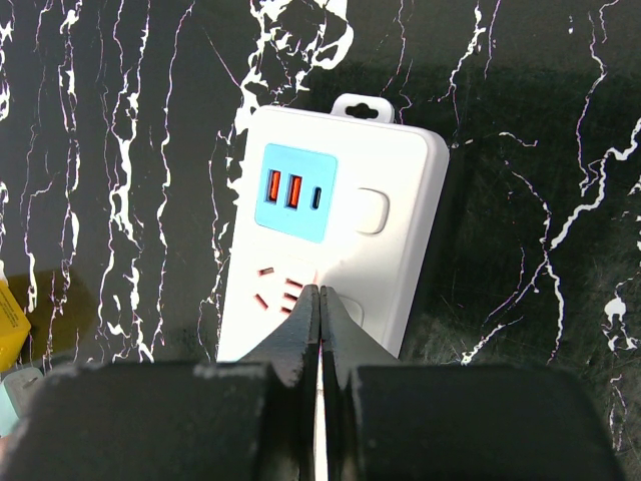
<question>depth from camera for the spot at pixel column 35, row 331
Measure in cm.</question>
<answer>About 32.7 centimeters.</answer>
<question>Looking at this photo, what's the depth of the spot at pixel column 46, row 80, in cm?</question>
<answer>27.6 centimeters.</answer>
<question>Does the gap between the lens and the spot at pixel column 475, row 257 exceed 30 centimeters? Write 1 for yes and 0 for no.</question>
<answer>0</answer>
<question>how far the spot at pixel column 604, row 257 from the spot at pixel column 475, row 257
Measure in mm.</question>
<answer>I'd say 42 millimeters.</answer>
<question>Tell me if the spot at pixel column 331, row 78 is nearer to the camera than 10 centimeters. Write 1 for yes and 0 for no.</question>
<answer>0</answer>
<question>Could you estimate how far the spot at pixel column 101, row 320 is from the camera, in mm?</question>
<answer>The camera is 279 millimeters from the spot at pixel column 101, row 320.</answer>
